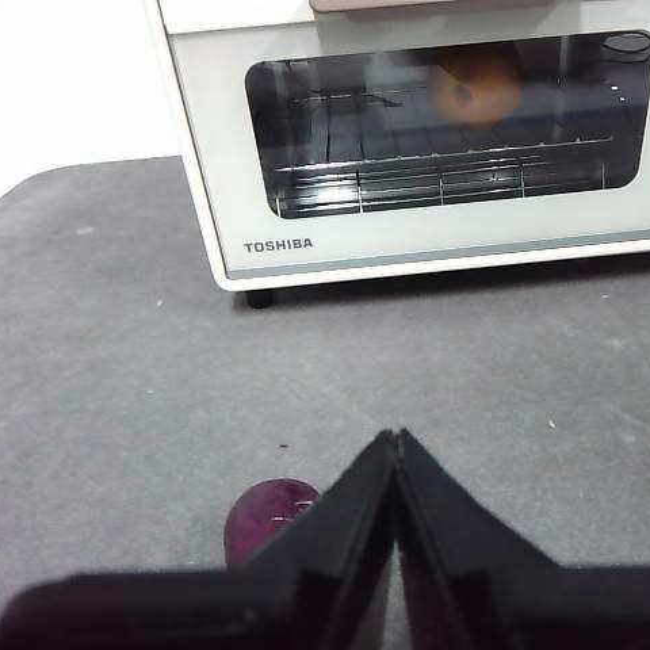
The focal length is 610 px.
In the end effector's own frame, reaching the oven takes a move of 11.3 centimeters to the right, 3.6 centimeters up and 27.0 centimeters forward.
